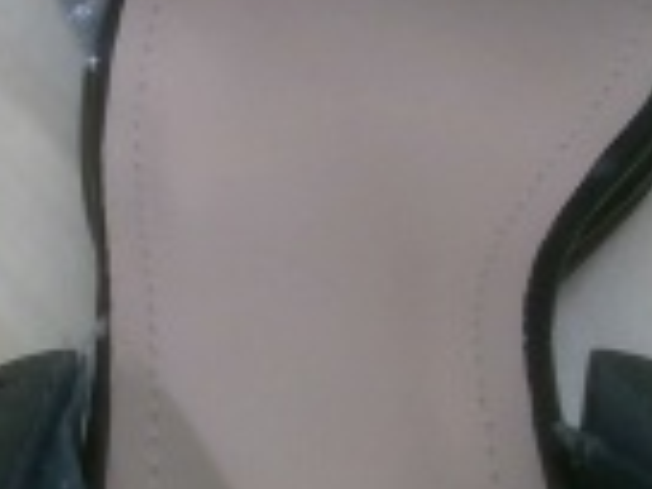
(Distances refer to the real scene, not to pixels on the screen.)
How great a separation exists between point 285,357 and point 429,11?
2.53 inches

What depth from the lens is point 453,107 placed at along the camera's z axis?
0.465ft

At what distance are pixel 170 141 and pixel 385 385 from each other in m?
0.046

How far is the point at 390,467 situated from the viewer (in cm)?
10.1

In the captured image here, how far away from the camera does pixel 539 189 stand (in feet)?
0.435

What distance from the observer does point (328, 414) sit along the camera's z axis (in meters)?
0.106

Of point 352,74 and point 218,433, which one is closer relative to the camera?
point 218,433

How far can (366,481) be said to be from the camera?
9.9 cm

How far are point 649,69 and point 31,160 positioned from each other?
89 millimetres

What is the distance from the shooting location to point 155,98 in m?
0.140

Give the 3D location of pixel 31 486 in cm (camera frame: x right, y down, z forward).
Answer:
(-2.3, 1.9, 7.7)

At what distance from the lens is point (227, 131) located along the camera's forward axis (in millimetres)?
137

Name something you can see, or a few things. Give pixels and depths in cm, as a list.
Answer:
- tan insole (371,141): 13.7 cm

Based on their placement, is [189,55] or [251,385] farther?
[189,55]

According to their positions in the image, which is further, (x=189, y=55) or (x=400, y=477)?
(x=189, y=55)

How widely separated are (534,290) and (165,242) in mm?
43

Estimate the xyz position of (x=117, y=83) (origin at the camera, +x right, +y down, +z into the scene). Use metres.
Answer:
(-0.028, -0.021, 0.141)

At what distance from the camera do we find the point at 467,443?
0.104m
